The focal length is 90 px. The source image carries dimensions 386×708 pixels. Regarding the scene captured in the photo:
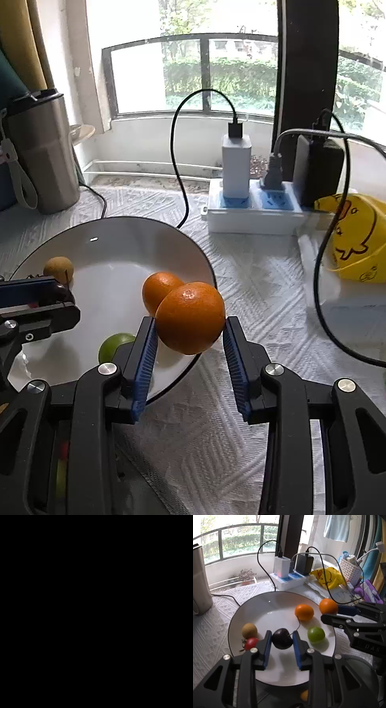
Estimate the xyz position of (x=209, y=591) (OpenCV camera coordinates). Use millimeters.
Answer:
(-193, -48, 154)

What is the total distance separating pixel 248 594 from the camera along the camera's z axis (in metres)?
0.218

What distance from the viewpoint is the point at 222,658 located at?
2.19 inches

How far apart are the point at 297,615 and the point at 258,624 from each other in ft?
0.244

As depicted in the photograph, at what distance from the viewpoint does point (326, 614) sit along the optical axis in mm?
135

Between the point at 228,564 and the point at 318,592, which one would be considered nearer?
the point at 318,592

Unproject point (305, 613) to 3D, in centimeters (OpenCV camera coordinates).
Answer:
(2.9, 0.4, 16.5)

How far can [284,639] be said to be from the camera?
4.28 inches

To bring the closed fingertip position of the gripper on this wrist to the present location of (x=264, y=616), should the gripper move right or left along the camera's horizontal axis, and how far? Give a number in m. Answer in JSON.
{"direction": "left", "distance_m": 0.037}

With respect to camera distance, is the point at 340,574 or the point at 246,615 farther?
the point at 340,574

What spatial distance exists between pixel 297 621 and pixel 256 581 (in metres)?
1.482

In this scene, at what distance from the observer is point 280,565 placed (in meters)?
0.223

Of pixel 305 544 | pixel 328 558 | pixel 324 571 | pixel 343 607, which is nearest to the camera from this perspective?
pixel 343 607

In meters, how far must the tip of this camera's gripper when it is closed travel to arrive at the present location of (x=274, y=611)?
0.067

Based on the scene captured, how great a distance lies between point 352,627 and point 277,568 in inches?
9.20

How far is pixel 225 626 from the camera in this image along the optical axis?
0.144 meters

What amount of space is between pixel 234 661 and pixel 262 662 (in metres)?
0.027

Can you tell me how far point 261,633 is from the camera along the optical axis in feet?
0.482

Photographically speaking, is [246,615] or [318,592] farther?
[318,592]

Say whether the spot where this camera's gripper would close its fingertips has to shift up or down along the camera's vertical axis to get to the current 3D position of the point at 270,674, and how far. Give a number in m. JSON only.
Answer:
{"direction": "down", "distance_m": 0.050}

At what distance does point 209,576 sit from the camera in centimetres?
101.9

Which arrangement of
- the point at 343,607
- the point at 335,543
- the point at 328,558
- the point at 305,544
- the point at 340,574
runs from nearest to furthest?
the point at 343,607 → the point at 340,574 → the point at 335,543 → the point at 305,544 → the point at 328,558

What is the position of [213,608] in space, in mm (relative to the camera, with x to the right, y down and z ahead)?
(-181, -6, 162)

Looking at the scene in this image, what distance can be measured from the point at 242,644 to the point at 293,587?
0.681 feet

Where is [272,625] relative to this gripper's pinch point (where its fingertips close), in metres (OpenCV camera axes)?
(-0.019, -0.009, 0.033)

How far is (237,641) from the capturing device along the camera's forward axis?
0.365 feet

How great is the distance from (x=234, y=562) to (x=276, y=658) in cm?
165.0
